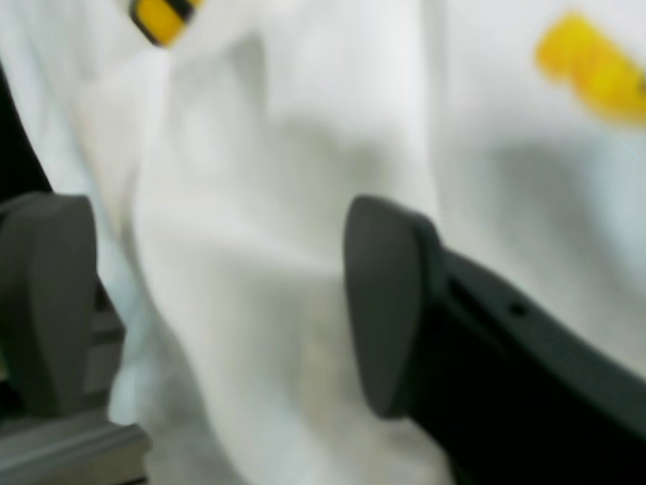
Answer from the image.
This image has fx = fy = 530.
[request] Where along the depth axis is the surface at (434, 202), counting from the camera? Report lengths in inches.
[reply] 5.9
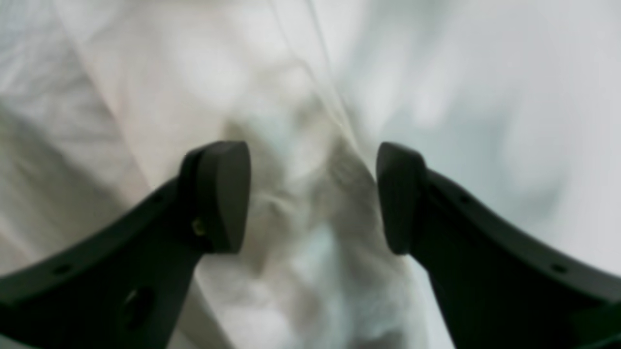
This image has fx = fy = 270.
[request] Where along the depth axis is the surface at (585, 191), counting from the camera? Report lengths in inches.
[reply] 5.6
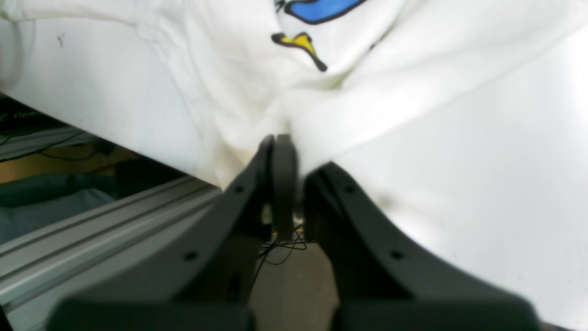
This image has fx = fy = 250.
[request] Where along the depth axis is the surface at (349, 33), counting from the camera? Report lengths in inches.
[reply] 5.3
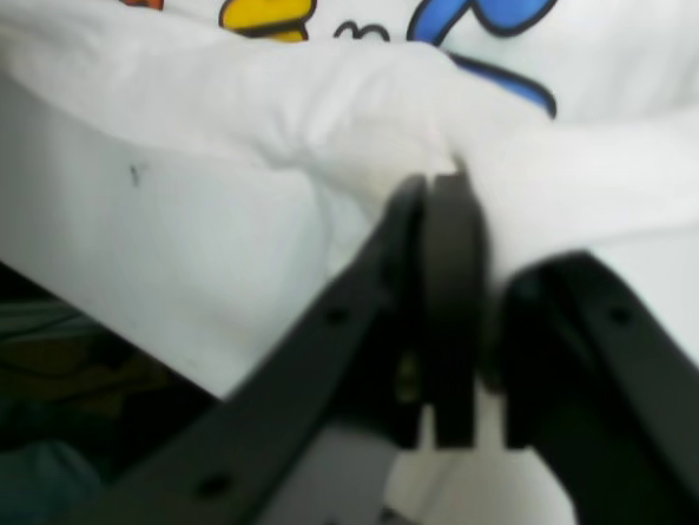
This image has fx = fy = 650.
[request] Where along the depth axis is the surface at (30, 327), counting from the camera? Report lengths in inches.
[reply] 44.9
